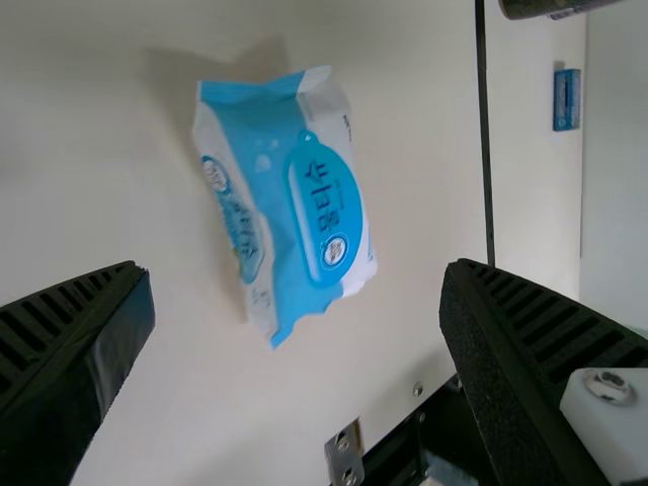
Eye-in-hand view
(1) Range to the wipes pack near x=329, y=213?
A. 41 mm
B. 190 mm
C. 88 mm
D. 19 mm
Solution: B
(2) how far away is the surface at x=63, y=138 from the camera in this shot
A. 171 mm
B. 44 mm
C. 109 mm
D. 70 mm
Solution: A
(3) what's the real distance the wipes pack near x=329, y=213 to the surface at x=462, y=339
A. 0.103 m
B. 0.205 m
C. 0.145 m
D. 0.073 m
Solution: A
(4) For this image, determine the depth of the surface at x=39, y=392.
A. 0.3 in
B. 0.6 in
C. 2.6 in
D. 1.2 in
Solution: C
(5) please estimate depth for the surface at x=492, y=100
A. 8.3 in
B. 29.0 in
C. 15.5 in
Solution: C
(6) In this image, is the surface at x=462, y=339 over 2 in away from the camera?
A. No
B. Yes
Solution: B
